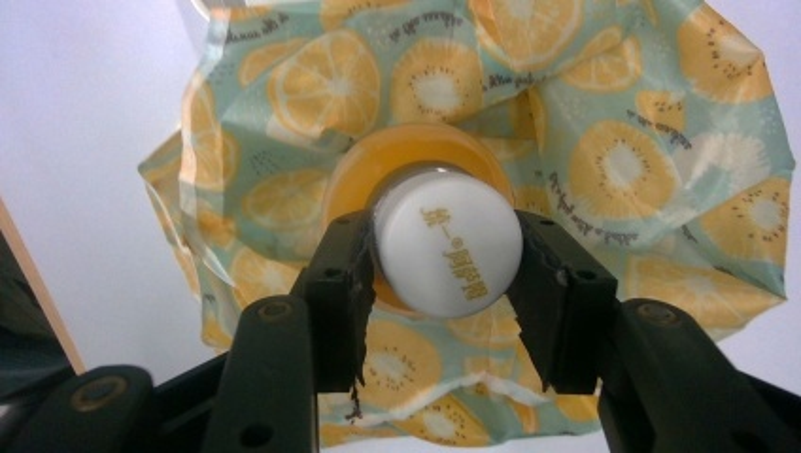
(1) Provide the 3D position vector of the bottle in the camera's frame, axes x forward, y left, z up, in centimeters.
Solution: (8.8, -0.2, 0.7)
